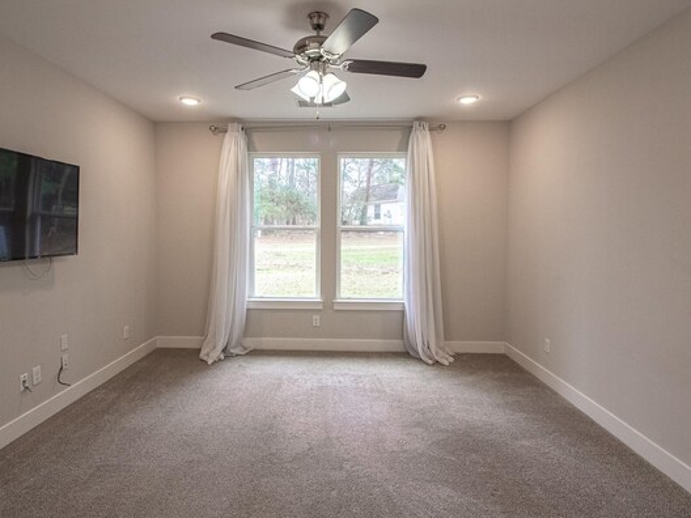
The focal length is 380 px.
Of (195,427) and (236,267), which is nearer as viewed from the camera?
(195,427)

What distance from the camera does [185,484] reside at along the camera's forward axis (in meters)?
1.96

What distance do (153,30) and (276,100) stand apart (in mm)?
1305

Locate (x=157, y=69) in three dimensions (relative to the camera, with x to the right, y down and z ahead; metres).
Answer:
(-1.38, -1.39, 2.70)

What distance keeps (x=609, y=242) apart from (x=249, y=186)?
327 cm

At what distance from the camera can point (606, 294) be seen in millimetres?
2614

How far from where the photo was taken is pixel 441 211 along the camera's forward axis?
4115mm

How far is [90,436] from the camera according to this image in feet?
7.85

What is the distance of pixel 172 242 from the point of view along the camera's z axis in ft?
13.5

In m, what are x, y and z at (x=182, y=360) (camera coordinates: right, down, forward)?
(-1.68, 1.04, 3.82)

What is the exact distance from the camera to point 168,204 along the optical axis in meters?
4.09

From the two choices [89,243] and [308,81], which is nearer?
[308,81]

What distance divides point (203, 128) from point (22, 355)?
2683 millimetres

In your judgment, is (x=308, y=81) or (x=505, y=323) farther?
(x=505, y=323)

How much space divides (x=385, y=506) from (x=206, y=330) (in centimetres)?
291

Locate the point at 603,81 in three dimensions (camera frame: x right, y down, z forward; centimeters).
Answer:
(177, -122, 261)

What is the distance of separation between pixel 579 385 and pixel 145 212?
426cm

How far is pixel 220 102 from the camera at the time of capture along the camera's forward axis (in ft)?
11.2

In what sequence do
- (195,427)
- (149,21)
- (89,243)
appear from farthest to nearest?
1. (89,243)
2. (195,427)
3. (149,21)

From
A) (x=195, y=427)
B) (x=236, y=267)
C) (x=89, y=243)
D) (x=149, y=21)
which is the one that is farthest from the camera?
(x=236, y=267)

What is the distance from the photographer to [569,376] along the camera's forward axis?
9.94ft

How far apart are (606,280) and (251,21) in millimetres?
2797

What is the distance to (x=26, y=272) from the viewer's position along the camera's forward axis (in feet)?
7.93
